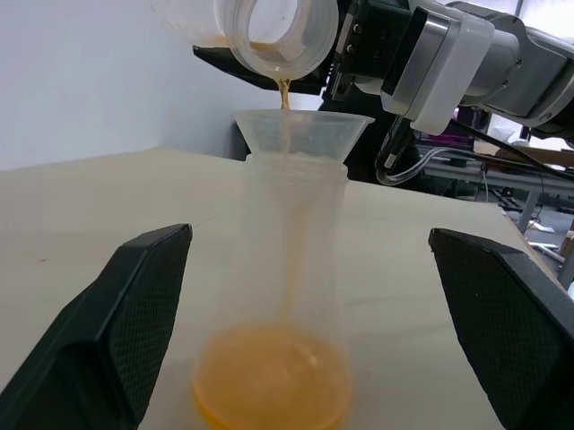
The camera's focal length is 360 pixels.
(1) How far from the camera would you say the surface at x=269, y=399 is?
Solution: 19.4cm.
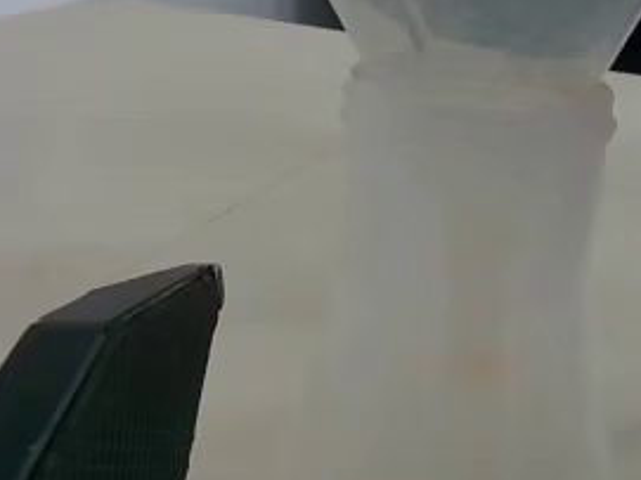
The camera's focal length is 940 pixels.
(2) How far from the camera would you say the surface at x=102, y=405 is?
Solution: 7.3cm.
